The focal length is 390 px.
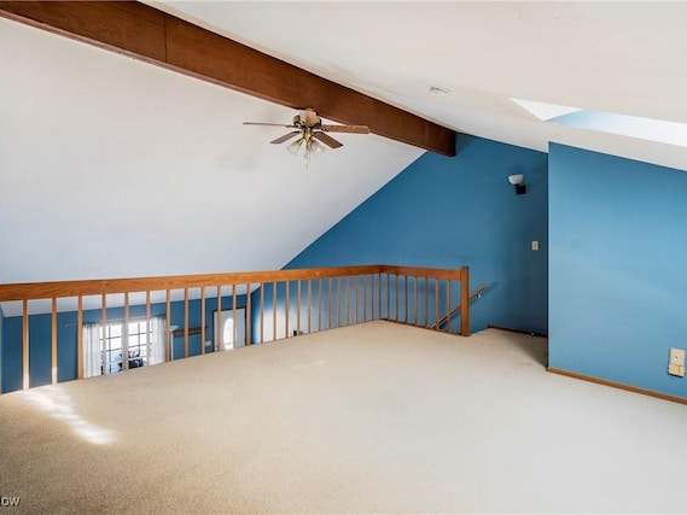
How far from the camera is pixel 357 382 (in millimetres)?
3058

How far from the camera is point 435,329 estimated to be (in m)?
4.75

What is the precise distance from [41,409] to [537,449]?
9.80 feet

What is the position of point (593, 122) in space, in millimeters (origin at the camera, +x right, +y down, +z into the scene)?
(1609, -871, 2557)

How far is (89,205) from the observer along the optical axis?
188 inches

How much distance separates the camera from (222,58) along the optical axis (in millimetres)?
3167

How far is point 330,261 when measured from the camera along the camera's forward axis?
8068mm

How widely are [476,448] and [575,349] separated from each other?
1.69 metres

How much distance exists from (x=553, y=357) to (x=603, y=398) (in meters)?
0.58

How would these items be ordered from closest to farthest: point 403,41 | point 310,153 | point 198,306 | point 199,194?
point 403,41
point 310,153
point 199,194
point 198,306

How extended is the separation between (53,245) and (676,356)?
6.80 m

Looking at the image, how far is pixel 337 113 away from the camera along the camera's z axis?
4.17 meters

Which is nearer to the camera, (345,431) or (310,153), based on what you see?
(345,431)

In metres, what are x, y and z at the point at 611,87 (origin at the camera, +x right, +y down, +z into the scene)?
(1.00, -0.63, 1.48)

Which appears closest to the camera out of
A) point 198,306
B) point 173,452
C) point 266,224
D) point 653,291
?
point 173,452

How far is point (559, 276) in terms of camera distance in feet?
11.1

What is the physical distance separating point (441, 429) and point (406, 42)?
2049 millimetres

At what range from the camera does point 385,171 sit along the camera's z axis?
657 centimetres

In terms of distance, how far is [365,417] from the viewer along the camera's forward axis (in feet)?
8.10

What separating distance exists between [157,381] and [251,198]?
11.1 feet

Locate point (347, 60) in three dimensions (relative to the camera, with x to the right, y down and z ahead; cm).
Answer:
(2, -122, 244)

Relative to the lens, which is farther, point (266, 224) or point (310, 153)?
point (266, 224)
